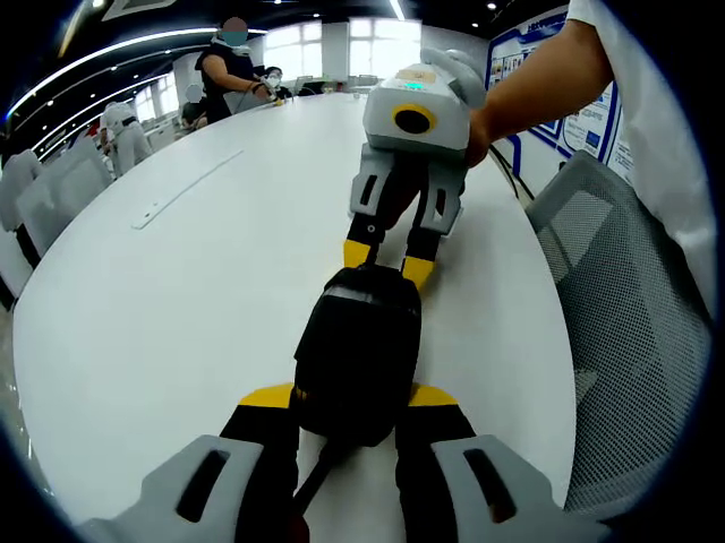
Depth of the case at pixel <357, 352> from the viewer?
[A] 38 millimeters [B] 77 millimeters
[B]

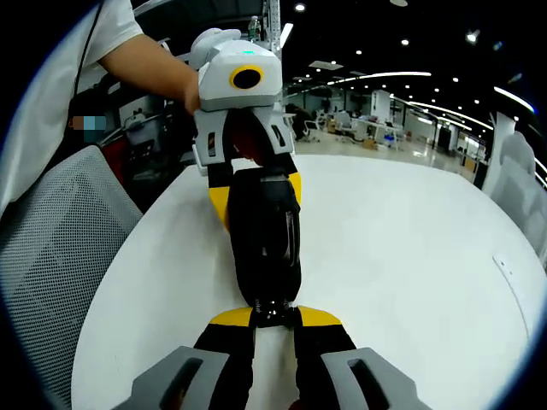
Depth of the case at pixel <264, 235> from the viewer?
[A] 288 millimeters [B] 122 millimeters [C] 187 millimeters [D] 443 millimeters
[B]

